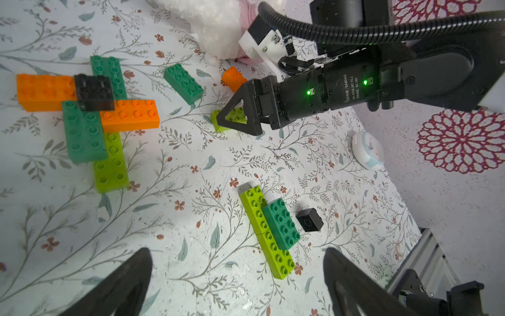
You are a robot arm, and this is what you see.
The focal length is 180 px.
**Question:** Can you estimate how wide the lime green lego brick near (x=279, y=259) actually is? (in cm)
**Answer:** around 3.2cm

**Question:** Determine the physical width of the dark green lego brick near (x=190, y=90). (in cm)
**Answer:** around 3.6cm

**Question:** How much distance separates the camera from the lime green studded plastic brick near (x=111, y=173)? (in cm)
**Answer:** around 20.8cm

